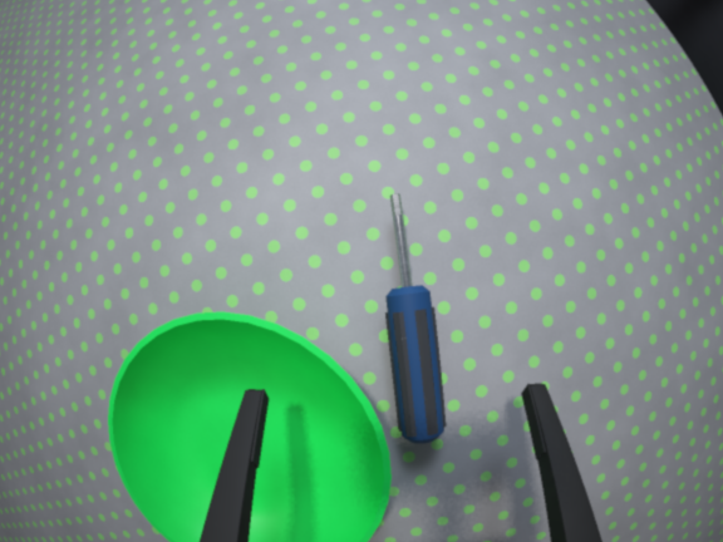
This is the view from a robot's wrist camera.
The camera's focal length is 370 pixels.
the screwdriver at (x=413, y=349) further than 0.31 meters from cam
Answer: No
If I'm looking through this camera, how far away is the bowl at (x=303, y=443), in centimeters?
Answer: Approximately 16.1 centimeters.
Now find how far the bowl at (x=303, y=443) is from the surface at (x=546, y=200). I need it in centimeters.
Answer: Straight line: 17.0 centimeters.
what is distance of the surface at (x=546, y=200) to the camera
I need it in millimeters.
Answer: Roughly 169 millimeters from the viewpoint.
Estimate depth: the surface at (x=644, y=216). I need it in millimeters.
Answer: The surface at (x=644, y=216) sits about 166 millimeters away.
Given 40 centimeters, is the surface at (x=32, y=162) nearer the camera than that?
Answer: Yes
